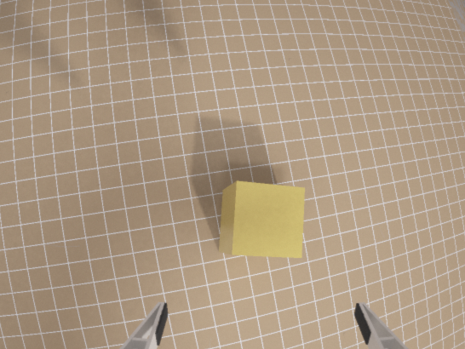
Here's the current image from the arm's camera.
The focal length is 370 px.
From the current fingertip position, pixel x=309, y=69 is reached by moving 58 millimeters to the right, 112 millimeters up and 244 millimeters forward.
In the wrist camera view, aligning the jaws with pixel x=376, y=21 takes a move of 151 millimeters to the right and 176 millimeters up.
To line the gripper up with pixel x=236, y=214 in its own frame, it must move 6 millimeters up.
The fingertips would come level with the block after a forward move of 112 millimeters.
